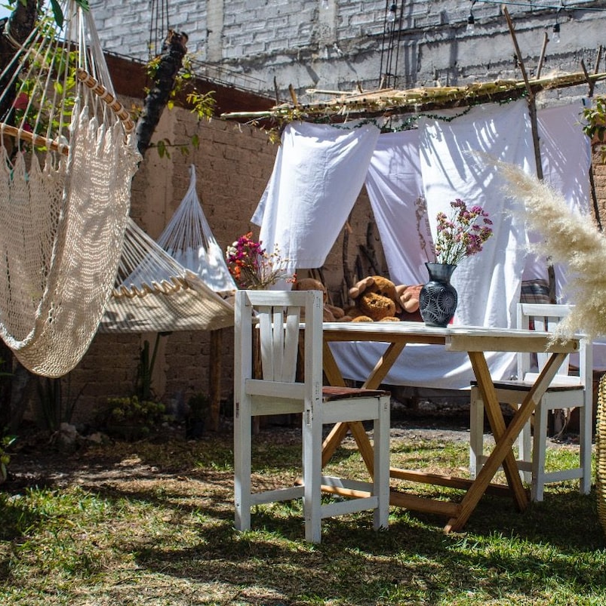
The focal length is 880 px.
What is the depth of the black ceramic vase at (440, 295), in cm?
328.1
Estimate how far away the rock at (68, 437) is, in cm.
454.3
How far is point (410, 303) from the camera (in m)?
6.04
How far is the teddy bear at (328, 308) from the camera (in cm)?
574.2
